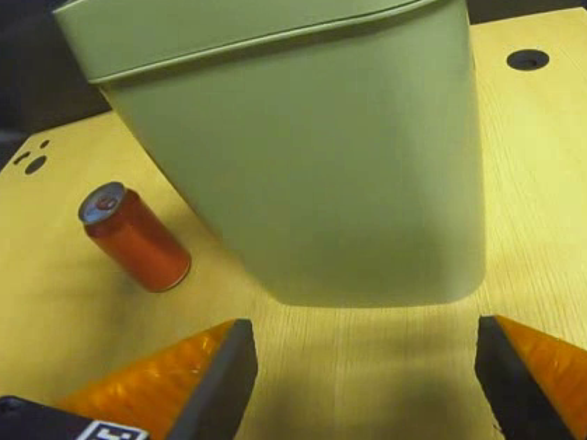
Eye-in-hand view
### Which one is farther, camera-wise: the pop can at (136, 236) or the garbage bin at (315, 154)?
the pop can

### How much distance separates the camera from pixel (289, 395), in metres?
roughly 0.302 m

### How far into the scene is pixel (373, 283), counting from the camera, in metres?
roughly 0.293 m

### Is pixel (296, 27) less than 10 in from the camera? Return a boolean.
true

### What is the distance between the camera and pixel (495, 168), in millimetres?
roughly 373 mm

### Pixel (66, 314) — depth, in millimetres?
roughly 444 mm

